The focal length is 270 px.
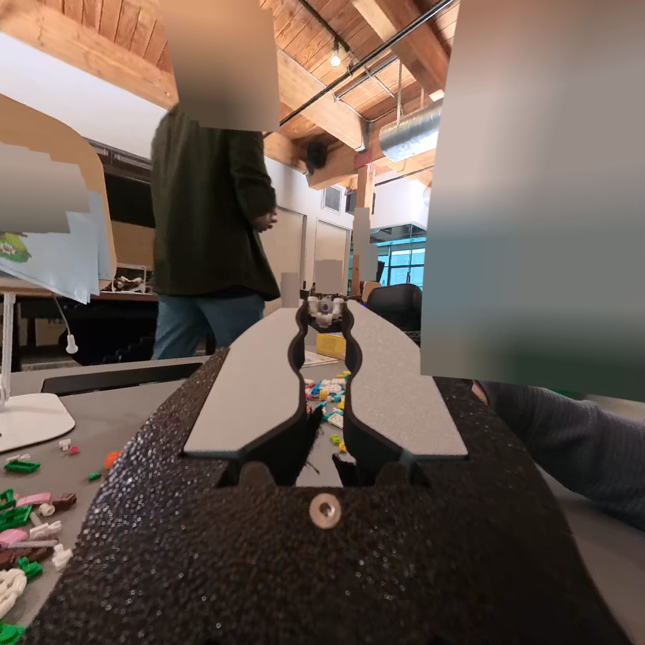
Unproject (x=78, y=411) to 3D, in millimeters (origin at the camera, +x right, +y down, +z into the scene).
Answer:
(-311, 113, 345)

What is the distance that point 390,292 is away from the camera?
0.695ft

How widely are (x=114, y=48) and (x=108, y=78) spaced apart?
32.4 centimetres

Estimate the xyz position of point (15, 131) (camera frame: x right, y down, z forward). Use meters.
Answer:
(-0.358, -0.223, 0.315)

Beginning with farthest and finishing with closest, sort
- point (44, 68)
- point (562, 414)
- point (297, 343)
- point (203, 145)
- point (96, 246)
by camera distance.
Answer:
point (44, 68) > point (203, 145) > point (96, 246) > point (562, 414) > point (297, 343)

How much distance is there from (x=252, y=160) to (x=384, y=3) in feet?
7.747

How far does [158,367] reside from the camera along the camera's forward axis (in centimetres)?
56.2

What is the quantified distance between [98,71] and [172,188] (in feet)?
11.308

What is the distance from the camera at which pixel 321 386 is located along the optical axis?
0.491m

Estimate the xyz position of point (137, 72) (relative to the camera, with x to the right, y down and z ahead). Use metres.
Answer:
(-2.069, -2.793, 3.022)

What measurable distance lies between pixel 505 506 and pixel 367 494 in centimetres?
2.8

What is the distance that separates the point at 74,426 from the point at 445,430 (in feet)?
1.300

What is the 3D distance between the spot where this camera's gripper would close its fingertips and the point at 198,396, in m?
0.082

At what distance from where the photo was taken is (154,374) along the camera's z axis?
515 mm

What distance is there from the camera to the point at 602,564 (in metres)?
0.178

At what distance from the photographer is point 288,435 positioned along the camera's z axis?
0.229ft

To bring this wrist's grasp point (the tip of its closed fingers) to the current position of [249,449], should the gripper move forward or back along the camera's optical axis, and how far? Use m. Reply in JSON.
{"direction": "back", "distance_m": 0.080}

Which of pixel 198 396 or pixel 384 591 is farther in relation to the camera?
pixel 198 396

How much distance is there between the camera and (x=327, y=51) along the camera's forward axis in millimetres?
2834

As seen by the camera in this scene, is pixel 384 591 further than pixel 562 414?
No

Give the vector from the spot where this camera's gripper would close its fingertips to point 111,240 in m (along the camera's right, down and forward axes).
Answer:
(-0.301, -0.108, 0.242)

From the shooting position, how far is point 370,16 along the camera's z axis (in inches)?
82.81

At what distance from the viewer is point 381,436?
66 millimetres

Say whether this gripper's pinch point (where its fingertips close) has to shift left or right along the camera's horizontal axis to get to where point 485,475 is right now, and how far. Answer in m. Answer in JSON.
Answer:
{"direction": "right", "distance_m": 0.035}

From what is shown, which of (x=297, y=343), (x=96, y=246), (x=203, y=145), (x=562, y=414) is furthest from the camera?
(x=203, y=145)

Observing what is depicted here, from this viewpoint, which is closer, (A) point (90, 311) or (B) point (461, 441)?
(B) point (461, 441)

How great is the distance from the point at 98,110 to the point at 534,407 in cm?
440.2
